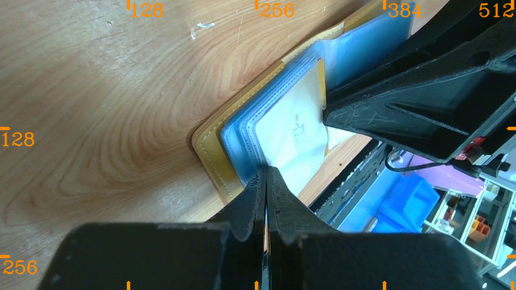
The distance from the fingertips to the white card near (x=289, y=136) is 0.9in.
